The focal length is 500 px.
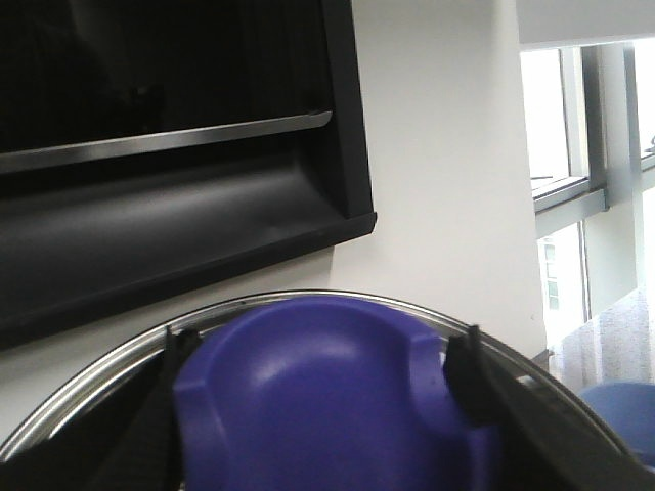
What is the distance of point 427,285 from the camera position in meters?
0.659

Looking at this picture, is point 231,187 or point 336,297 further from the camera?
point 231,187

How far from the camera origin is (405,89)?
1.985 feet

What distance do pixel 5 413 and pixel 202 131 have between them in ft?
0.876

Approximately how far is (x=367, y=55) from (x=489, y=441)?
1.737 feet

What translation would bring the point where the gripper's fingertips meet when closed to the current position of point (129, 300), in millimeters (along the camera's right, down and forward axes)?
(-147, 23, 262)

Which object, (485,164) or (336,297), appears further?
(485,164)

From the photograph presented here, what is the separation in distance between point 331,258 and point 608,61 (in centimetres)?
133.9

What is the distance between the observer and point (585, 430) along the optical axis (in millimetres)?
77

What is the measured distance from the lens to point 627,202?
156.9 cm

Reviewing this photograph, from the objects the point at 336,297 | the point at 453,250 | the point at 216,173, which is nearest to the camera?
the point at 336,297

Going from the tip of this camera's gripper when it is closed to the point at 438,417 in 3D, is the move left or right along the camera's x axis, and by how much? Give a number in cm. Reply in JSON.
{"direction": "right", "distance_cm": 2.2}

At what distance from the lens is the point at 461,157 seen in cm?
67.4

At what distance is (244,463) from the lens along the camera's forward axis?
0.297ft

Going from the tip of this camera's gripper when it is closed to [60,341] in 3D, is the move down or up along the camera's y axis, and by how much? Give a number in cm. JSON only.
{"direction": "down", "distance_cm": 6.1}

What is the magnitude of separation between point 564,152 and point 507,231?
99.7 cm

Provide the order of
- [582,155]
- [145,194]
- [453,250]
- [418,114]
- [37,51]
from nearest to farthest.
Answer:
[37,51] → [145,194] → [418,114] → [453,250] → [582,155]

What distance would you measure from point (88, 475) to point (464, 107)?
66.9 centimetres

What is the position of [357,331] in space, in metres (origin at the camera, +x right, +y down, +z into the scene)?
(0.007, 0.024, 0.113)

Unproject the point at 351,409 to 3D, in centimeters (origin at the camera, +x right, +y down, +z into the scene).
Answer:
(0.5, 3.7, 10.2)

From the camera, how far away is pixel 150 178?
1.369 feet

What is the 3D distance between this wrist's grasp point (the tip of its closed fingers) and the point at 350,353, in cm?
1.0

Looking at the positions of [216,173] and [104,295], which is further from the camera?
[216,173]

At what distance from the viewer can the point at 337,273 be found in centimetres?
57.2

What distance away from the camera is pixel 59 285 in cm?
35.7

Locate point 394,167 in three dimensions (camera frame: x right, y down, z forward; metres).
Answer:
(0.080, -0.070, 0.606)

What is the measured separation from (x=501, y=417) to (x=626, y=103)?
1.685 metres
